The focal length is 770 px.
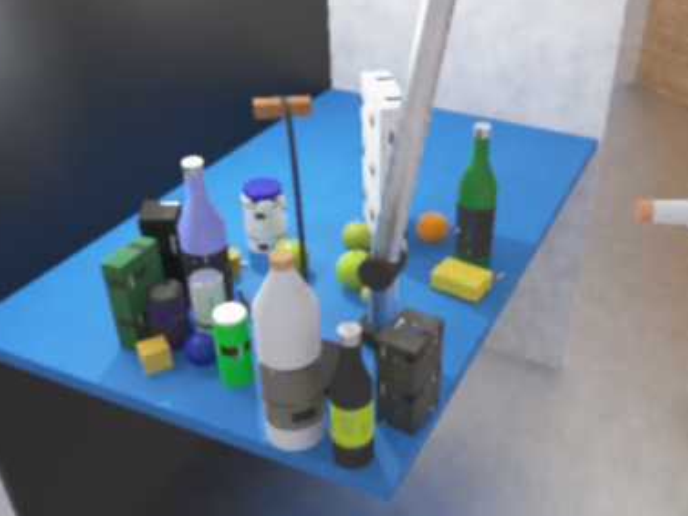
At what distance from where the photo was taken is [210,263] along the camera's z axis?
132.3cm

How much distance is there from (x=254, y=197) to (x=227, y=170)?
16.63 inches

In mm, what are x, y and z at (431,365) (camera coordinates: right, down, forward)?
(129, 160, 1131)

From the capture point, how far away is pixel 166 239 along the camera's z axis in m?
1.359

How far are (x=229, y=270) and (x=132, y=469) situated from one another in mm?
827

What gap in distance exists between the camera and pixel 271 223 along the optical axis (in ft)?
5.072

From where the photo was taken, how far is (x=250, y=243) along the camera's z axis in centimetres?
158.2

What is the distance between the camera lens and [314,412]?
1113 mm

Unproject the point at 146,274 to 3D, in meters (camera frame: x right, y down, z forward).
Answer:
(-0.319, 0.028, 1.309)

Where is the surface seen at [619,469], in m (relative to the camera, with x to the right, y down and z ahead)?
(0.785, 0.607, 2.115)

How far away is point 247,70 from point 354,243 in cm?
65.8

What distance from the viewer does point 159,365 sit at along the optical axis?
1.292m

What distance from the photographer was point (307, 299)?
1024 mm

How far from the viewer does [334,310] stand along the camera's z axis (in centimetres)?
142.2

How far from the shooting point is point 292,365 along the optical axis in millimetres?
1048
